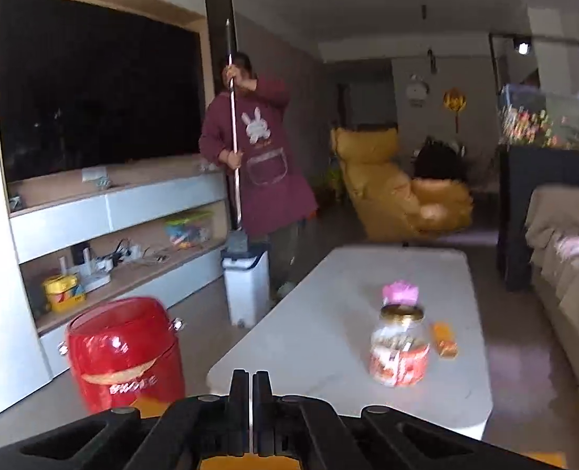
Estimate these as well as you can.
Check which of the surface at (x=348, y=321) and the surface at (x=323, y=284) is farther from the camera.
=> the surface at (x=323, y=284)
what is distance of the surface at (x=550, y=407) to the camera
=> around 1.08 m
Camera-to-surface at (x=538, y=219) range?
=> around 1.80 m
